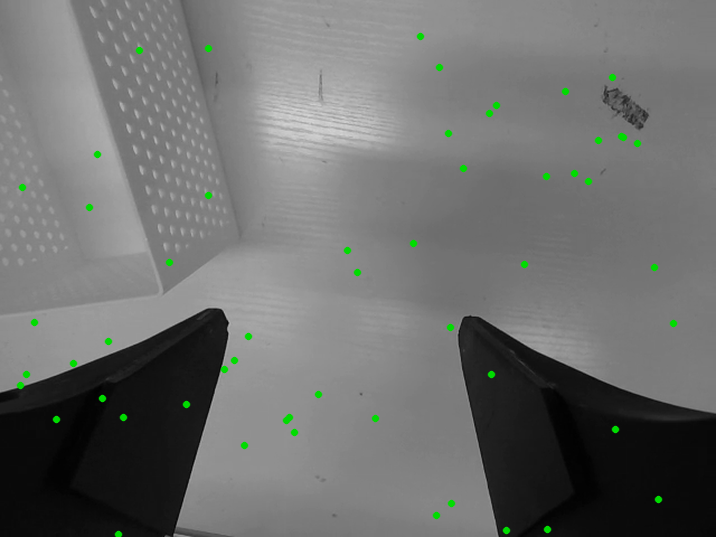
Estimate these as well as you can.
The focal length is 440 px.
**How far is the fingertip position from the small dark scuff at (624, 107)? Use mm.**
Something like 215 millimeters.

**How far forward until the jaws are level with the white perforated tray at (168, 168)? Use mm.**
Around 96 millimeters to go.

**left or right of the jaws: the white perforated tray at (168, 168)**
Confirmed: left.

